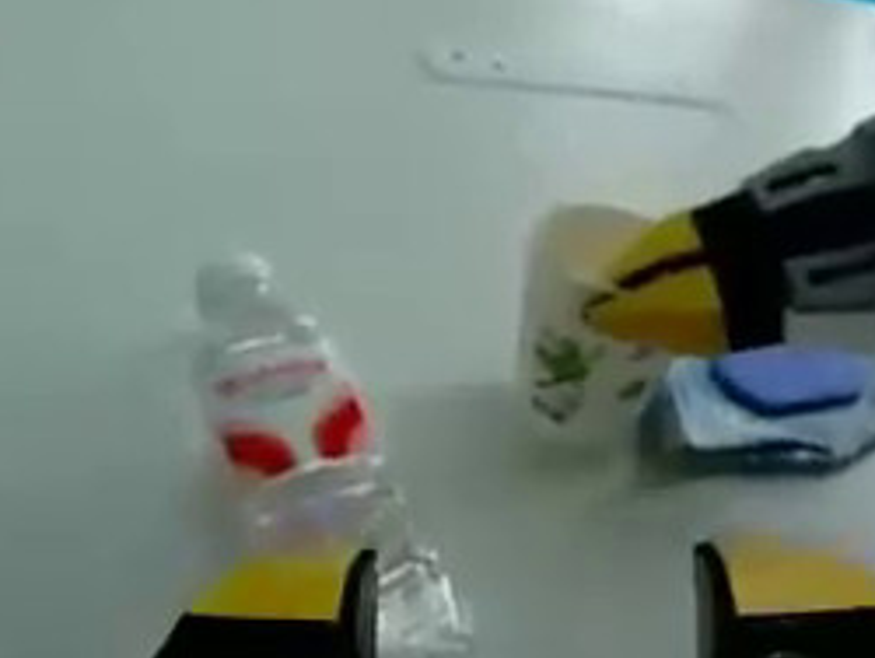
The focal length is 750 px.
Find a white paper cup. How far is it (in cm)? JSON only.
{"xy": [579, 386], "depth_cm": 27.5}
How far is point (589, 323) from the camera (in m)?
0.258
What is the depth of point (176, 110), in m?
0.414
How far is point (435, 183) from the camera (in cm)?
42.9
